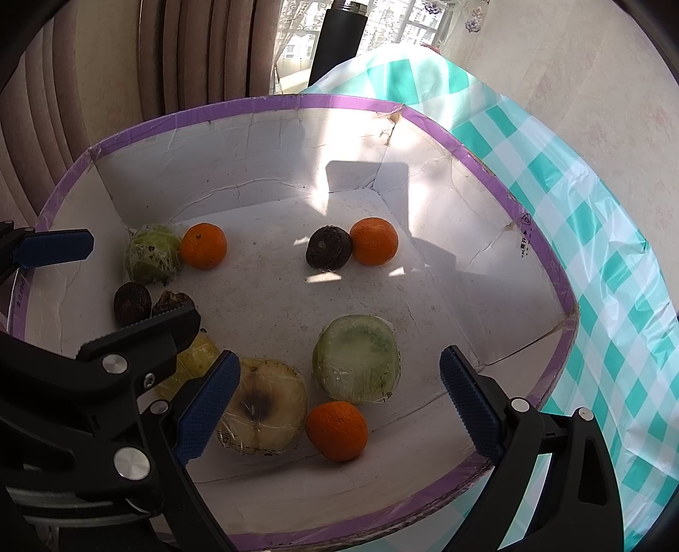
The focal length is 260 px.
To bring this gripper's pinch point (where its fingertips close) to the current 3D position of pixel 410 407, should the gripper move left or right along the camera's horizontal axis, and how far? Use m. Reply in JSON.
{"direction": "right", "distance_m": 0.052}

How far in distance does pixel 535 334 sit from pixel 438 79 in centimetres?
28.5

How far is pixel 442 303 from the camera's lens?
23.6 centimetres

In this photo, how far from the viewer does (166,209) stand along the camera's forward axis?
0.213 metres

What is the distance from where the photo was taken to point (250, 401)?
0.133 m

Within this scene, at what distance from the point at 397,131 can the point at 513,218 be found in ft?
0.477

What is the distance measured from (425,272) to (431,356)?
86mm

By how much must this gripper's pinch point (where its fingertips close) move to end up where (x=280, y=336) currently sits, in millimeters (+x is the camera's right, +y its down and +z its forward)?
(-49, 6, 66)

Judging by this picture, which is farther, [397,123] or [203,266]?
[397,123]

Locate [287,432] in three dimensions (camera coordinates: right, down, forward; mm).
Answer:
(-31, 87, 131)

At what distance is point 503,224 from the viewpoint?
17.4 cm

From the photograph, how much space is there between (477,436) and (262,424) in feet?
0.368

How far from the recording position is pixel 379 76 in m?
0.209

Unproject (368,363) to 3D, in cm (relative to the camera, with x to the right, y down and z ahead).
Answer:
(1.7, 5.3, 16.2)

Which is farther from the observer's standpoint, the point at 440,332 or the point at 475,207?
the point at 440,332

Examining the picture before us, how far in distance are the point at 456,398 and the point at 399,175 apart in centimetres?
23.6

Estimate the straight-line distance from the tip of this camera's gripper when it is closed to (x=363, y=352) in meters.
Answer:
0.039

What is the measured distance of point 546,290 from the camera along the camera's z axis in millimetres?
142

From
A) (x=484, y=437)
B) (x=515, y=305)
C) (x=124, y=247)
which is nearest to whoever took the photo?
(x=484, y=437)

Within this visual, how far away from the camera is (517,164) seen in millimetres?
317

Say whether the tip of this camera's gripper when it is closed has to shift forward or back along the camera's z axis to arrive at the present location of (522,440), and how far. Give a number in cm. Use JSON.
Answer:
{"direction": "back", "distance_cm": 8.1}

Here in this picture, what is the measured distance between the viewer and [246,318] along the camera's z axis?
7.75 inches

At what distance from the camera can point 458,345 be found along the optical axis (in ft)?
0.711

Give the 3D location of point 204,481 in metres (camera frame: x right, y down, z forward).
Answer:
(-0.095, 0.138, 0.122)

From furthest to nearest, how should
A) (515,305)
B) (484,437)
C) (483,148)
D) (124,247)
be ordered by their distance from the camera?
(483,148)
(124,247)
(515,305)
(484,437)

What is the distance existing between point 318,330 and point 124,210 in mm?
222
